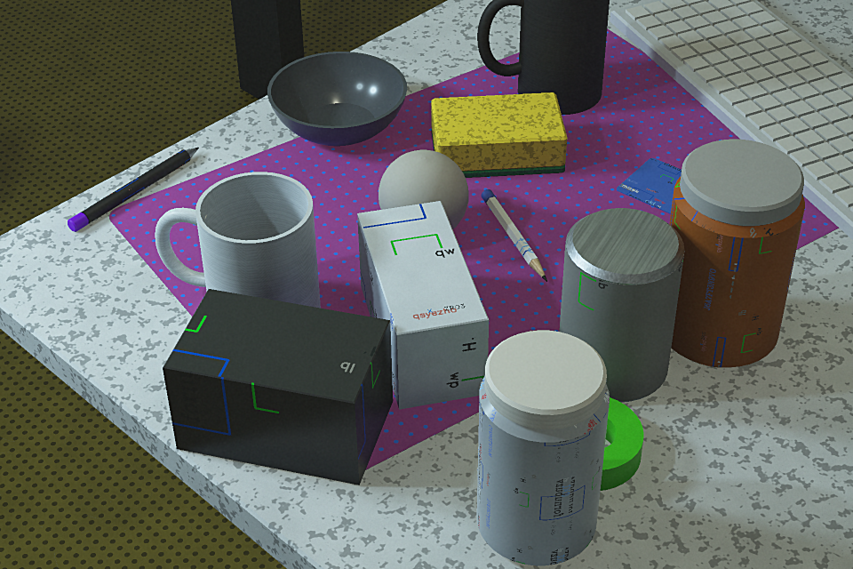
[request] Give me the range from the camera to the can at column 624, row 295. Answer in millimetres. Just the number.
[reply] 888
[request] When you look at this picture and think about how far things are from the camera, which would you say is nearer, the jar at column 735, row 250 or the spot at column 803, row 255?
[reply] jar at column 735, row 250
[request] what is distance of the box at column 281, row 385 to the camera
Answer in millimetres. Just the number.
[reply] 864
